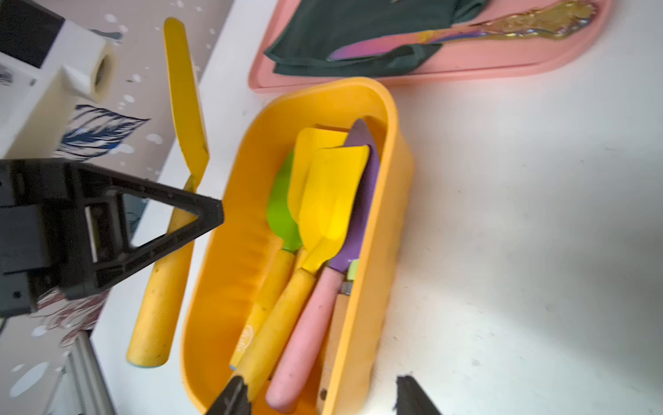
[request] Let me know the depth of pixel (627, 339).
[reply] The camera is 14.8 cm from pixel (627, 339).
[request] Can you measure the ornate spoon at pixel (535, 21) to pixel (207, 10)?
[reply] That's roughly 60.4 cm.
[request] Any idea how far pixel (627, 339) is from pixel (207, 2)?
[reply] 74.6 cm
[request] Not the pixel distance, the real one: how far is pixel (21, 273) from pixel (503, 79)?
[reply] 29.8 cm
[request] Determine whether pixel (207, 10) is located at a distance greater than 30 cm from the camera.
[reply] yes
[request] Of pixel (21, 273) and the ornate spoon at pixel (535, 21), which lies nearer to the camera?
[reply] The closer one is pixel (21, 273).
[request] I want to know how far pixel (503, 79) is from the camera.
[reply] That's 22.6 cm.
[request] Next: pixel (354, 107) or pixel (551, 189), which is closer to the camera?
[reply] It looks like pixel (551, 189) is nearer.
